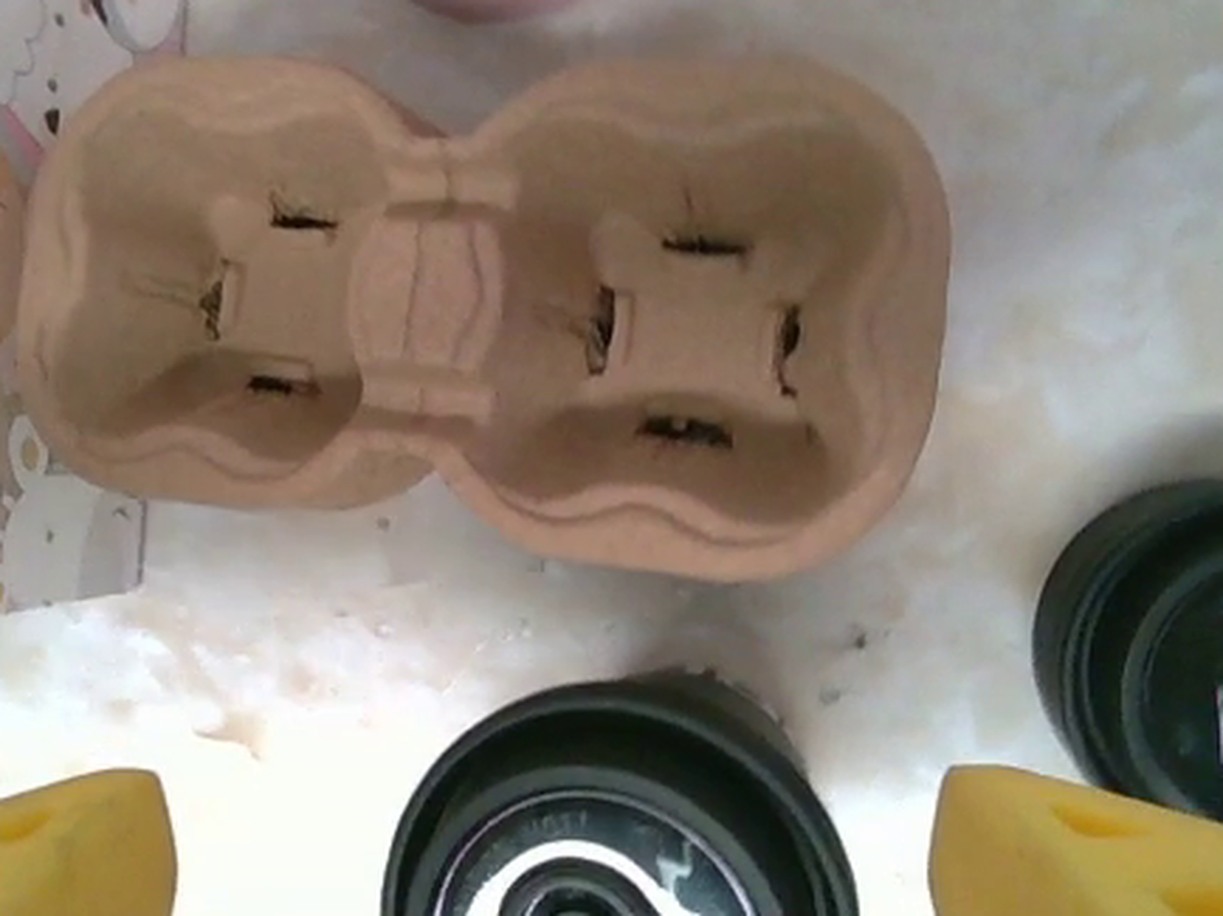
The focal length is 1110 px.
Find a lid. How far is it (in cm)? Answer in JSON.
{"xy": [615, 892], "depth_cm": 18.6}
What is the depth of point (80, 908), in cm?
7.8
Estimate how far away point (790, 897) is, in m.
0.183
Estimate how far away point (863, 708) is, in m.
0.295
